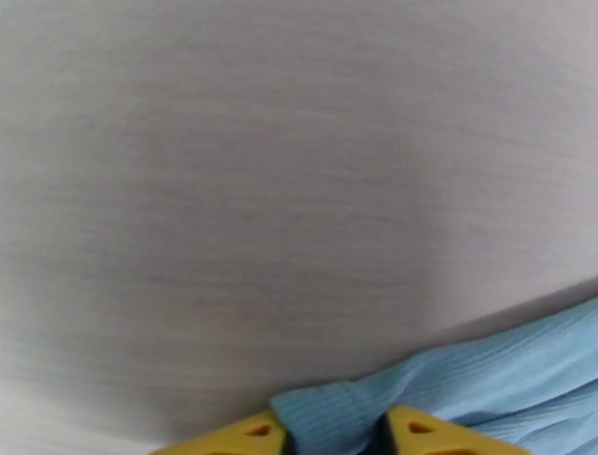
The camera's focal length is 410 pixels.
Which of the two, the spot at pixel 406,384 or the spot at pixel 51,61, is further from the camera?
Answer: the spot at pixel 406,384
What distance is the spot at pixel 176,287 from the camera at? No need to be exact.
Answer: 7 cm
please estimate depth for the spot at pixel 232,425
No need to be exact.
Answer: 8 cm
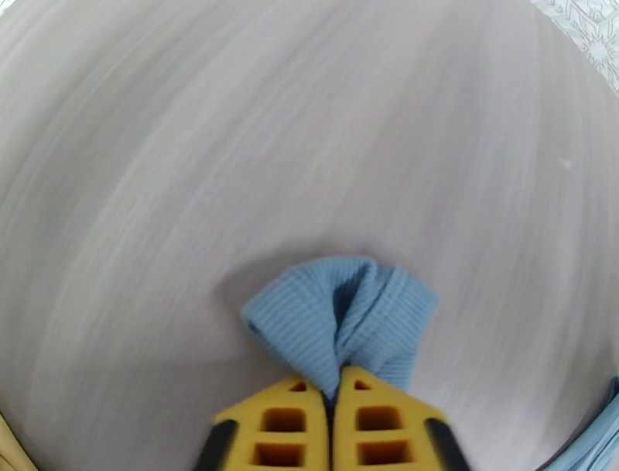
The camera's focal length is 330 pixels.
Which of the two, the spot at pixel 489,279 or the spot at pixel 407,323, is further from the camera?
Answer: the spot at pixel 489,279
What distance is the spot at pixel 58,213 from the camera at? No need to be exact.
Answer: 9 cm
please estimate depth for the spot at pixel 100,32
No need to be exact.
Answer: 10 cm
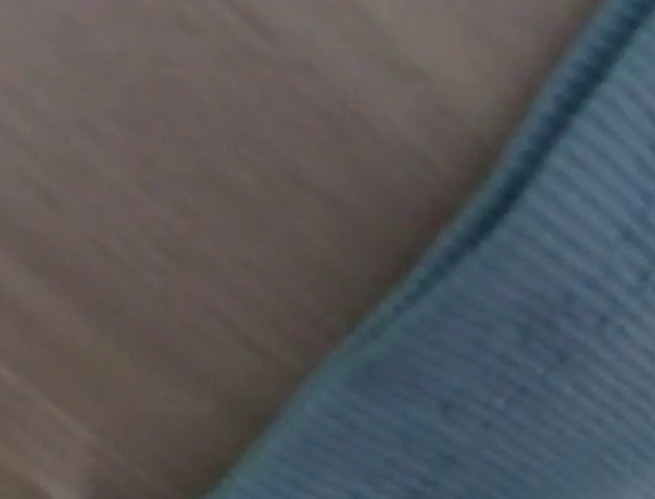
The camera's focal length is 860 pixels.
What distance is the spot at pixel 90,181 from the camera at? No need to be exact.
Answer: 7 cm
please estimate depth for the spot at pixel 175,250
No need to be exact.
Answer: 7 cm
